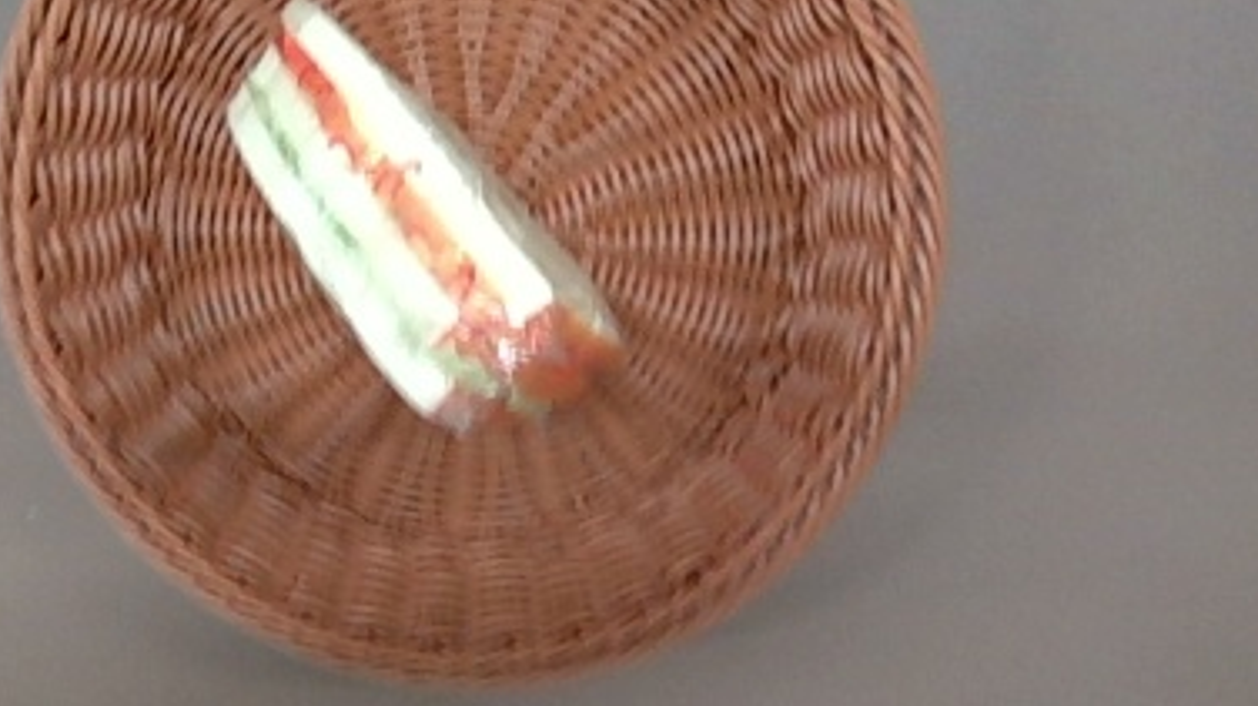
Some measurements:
| the sandwich aperture needed | 6 centimeters |
| the basket observed depth | 44 centimeters |
| the sandwich range from camera | 34 centimeters |
